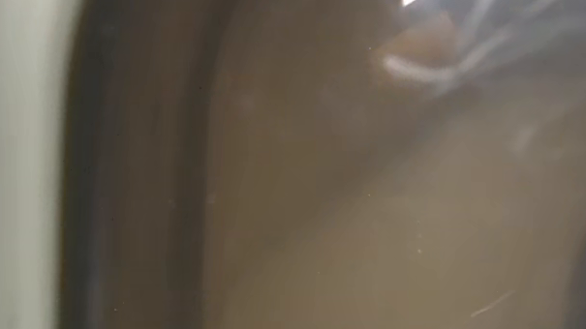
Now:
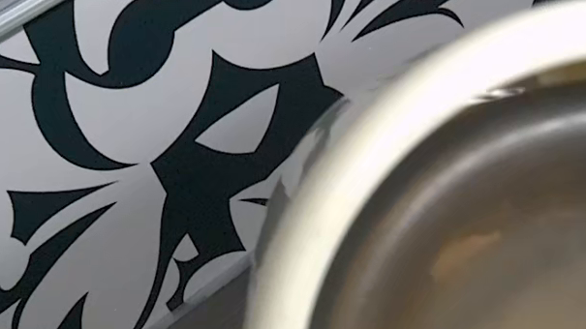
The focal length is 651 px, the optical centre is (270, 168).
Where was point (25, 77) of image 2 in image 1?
out of view
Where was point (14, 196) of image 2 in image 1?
out of view
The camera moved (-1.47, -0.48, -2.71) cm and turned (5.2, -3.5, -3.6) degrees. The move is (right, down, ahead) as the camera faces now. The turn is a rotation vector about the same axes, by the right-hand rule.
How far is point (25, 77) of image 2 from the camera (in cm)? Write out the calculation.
In image 1: out of view, so can't triangulate
Estimated depth ≈ 60.0 cm
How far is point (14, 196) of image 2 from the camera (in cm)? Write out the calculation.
In image 1: out of view, so can't triangulate
Estimated depth ≈ 64.2 cm
